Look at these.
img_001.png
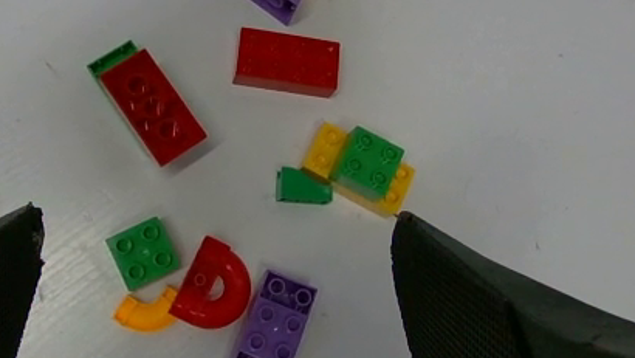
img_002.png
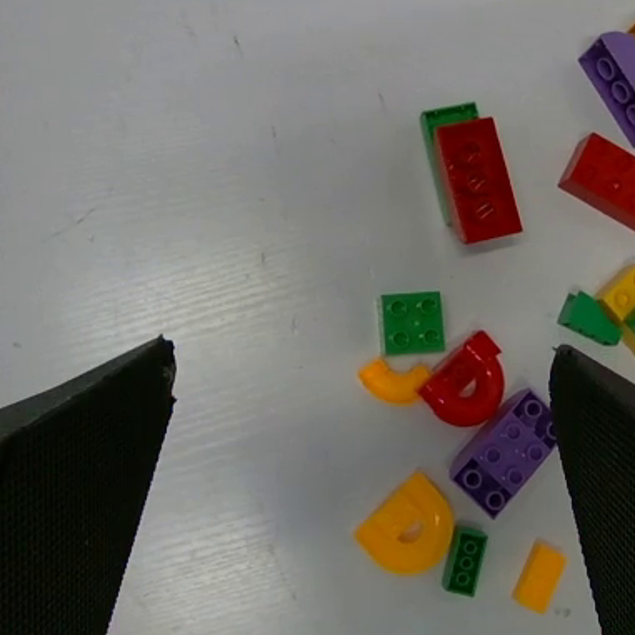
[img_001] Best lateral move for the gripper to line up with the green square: left.
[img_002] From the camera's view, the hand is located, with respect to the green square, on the left.
